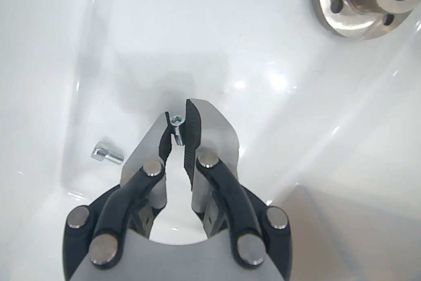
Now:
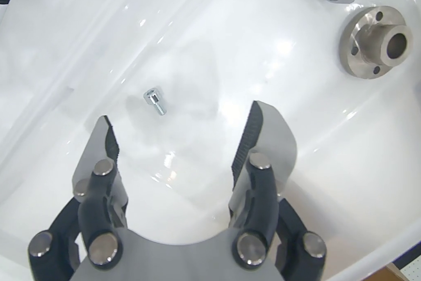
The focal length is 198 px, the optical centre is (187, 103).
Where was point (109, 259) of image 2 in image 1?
on the gripper
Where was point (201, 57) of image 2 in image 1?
[132, 89]
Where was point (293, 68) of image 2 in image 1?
[253, 60]
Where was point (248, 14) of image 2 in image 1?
[158, 20]
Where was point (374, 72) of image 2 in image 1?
[386, 23]
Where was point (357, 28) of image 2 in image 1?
out of view
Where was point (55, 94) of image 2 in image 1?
[25, 164]
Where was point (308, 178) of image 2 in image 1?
[336, 180]
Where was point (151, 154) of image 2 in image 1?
hidden
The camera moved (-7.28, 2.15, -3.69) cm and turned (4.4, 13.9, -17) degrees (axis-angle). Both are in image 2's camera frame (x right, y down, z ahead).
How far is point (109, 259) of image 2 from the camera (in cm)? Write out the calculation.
Same point in image 1: it moves with the camera, so can't triangulate
Depth: about 5.3 cm
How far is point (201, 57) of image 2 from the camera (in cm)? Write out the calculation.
Same point in image 1: (132, 89)
Lens distortion: small
With the camera's turn undone = (132, 89) rotated by (-4.4, -13.9, 17) degrees = (82, 79)
Parallax in x = 82 - 201 = -119 px
Pixels from centre = 82 - 187 = -105 px
Depth = (focal length * move right - pixels from centre * move ahead) / parallax = (198 * (-7.28) - (-105) * (-3.69)) / (-119) = (-1441.44 - 387.45) / (-119) = -1828.89 / (-119) = 15.4 cm
